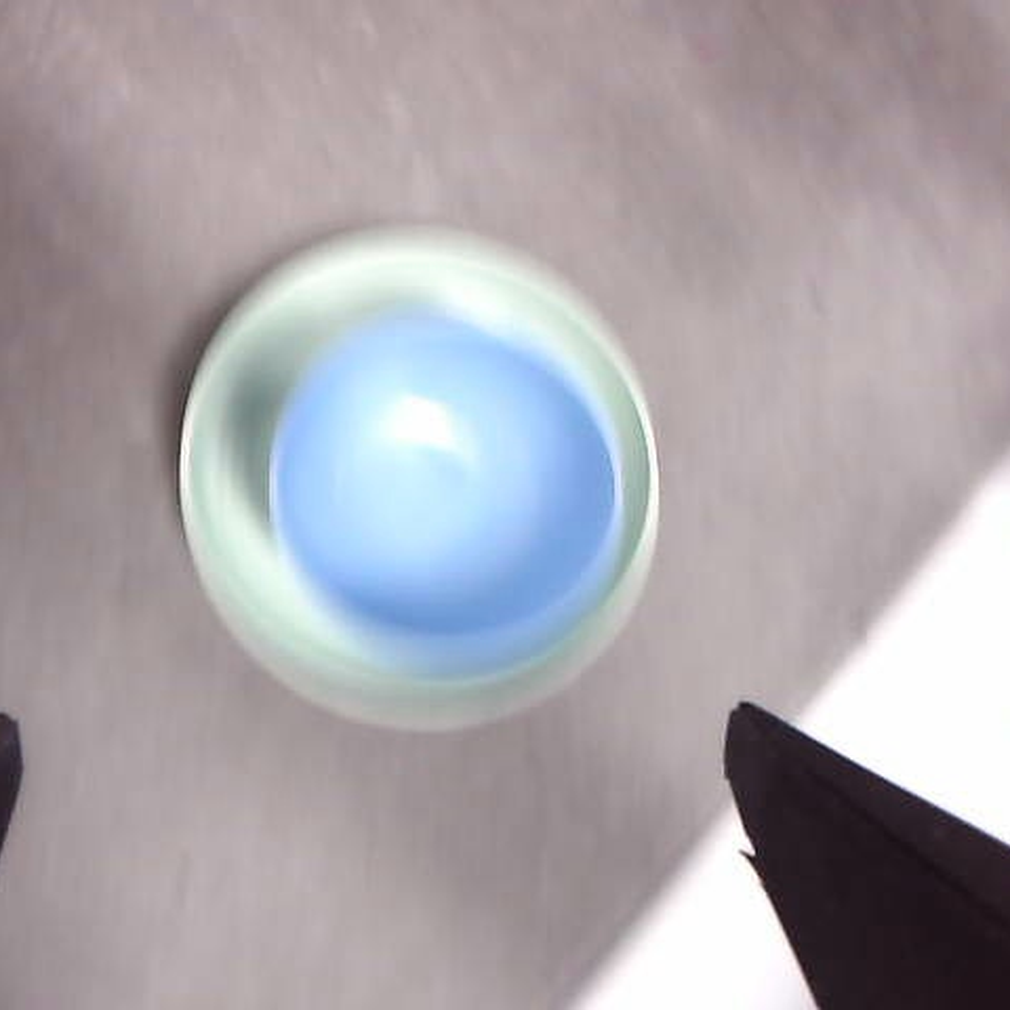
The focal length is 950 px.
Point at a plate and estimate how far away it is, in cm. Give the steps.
Pixel: (240, 491)
Edges: (179, 479), (657, 479)
Size in pixels = 657 - 179 = 478 px
Physical size ≈ 20.0 cm
Distance = focal length × physical size / size in pixels = 950 × 20.0 / 478 = 39.7 cm
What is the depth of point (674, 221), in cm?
44.5
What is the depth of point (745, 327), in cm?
44.5
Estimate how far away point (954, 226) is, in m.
0.47
